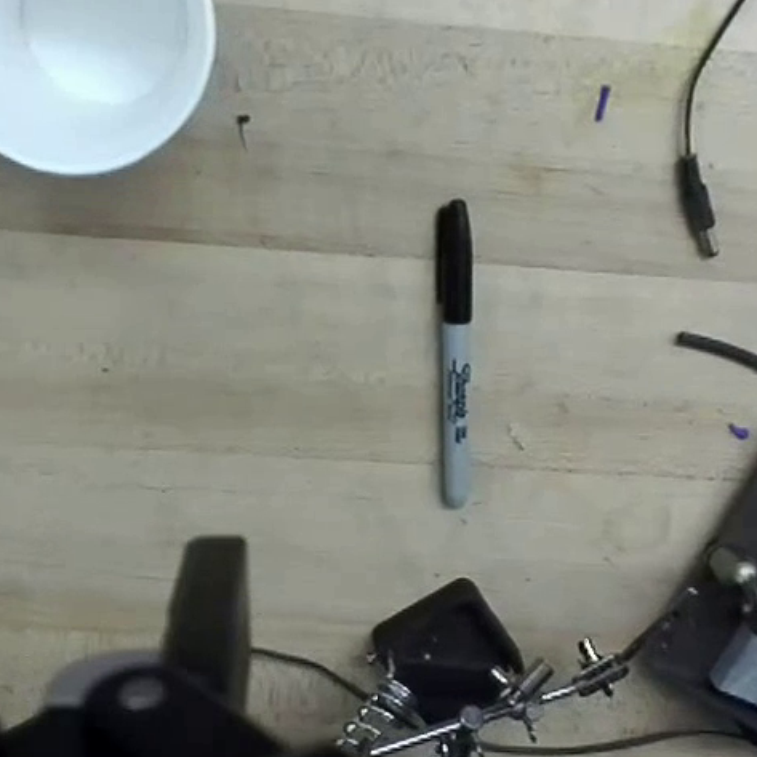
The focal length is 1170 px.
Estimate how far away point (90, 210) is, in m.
0.473
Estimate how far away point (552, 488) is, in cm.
53.2
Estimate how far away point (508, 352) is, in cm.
50.7
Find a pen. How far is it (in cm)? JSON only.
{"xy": [450, 223], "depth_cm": 47.7}
